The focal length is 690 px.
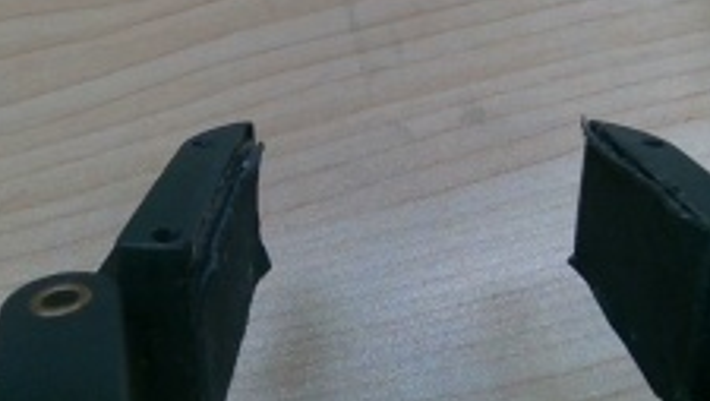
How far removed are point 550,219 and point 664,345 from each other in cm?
6.3

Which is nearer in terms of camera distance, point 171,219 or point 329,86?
point 171,219

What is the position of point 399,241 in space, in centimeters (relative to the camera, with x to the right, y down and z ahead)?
(0.9, 0.8, 14.2)

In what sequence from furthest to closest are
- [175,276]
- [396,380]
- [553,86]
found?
[553,86] > [396,380] > [175,276]

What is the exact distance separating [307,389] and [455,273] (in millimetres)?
36

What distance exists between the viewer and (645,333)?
8.5 centimetres

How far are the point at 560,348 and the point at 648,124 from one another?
54mm

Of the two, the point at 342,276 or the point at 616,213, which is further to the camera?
the point at 342,276

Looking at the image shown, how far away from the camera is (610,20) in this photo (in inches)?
6.31

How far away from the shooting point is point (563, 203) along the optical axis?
0.471 ft

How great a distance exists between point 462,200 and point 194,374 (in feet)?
0.270

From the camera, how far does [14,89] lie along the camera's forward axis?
16.0 centimetres

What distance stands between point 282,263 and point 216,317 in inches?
2.41

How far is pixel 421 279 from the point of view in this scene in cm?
13.9

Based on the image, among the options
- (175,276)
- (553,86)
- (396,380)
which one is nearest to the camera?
(175,276)

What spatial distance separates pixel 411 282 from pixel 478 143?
3.4cm

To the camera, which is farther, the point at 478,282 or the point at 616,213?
the point at 478,282

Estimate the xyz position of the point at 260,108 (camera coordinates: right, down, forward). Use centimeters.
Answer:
(-2.2, -2.1, 15.5)

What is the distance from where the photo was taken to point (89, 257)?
0.470 feet

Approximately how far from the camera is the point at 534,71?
0.156 m

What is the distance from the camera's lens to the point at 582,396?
12.9 cm

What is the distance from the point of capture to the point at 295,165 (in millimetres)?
149

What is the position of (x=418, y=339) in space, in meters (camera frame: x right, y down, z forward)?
(0.012, 0.026, 0.134)
